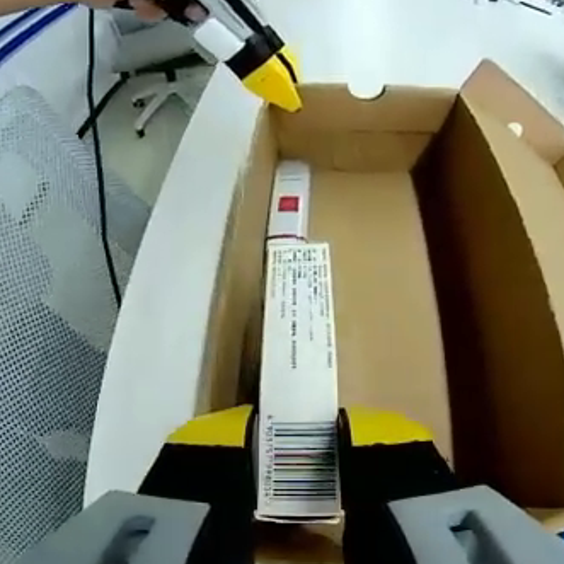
Along the camera's viewing axis, the shoe box at (525, 275) is 6in out.
To grasp the soft tube at (300, 360), the gripper must open about 1in.
The soft tube at (300, 360) has a depth from the camera of 5in.
